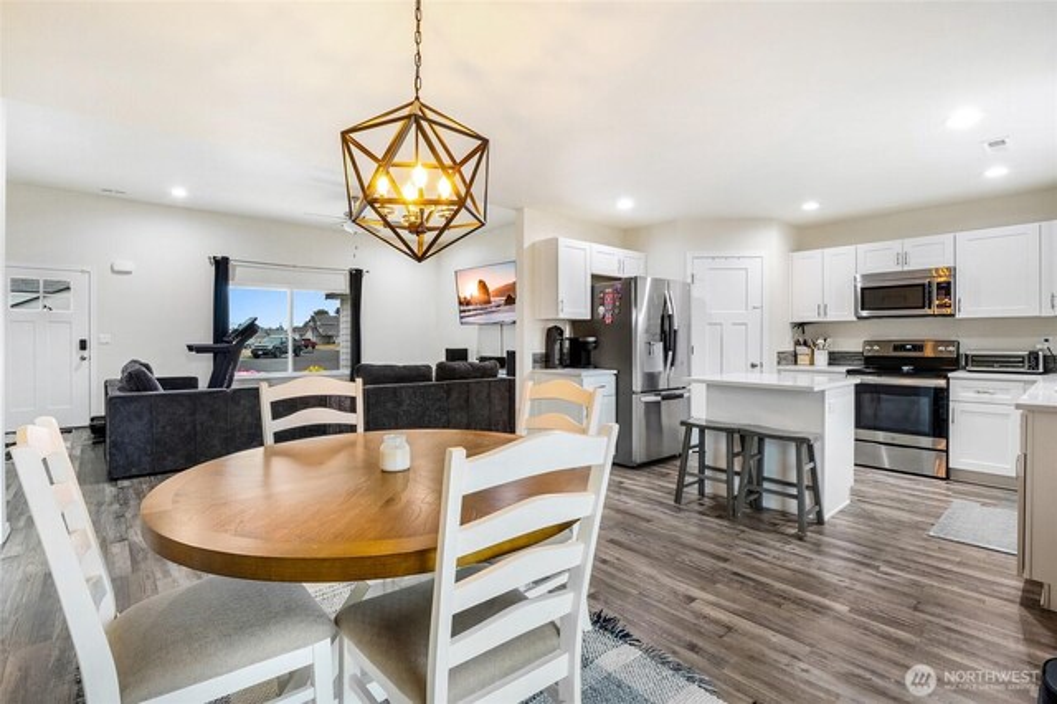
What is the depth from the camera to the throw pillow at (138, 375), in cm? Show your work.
Opposite edges: (118, 388), (163, 389)
Actual span across the view ≈ 36.1 cm
Span in pixels = √((163 - 118)² + (389 - 388)²) = 45 px
Focal length ≈ 510 px
Depth = focal length · actual span / span in pixels = 510 · 36.1 / 45 = 409.1 cm
